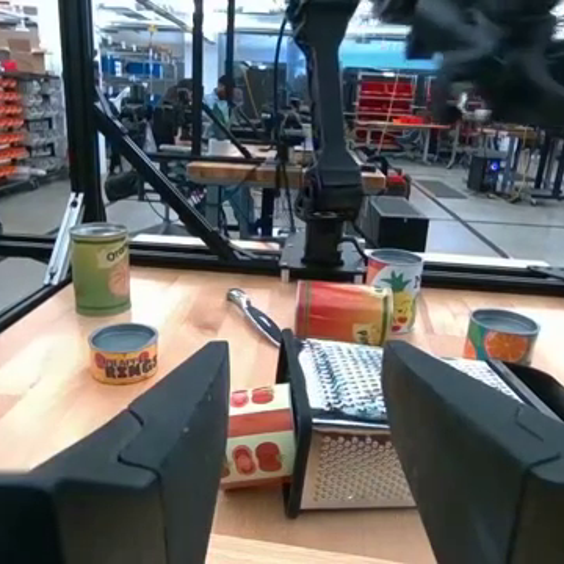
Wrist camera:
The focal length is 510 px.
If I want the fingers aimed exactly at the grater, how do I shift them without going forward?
It needs 38 millimeters to the right and 163 millimeters down.
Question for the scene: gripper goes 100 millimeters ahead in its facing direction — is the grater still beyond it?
Yes.
